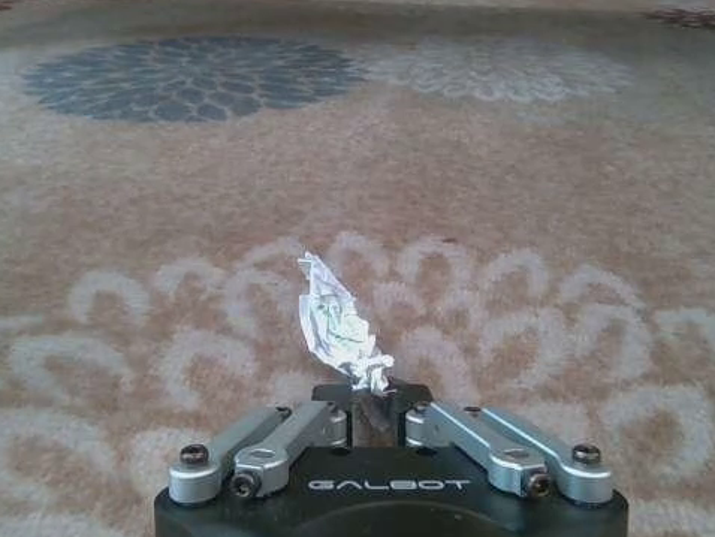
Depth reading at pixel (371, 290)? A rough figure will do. about 293 millimeters
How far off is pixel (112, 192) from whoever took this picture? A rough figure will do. about 382 millimeters
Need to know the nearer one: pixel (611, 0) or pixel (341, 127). pixel (341, 127)
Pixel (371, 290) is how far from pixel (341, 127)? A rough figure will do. about 245 millimeters
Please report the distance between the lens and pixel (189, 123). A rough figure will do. about 500 millimeters
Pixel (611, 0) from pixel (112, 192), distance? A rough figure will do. about 1173 millimeters
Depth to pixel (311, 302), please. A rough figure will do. about 257 millimeters
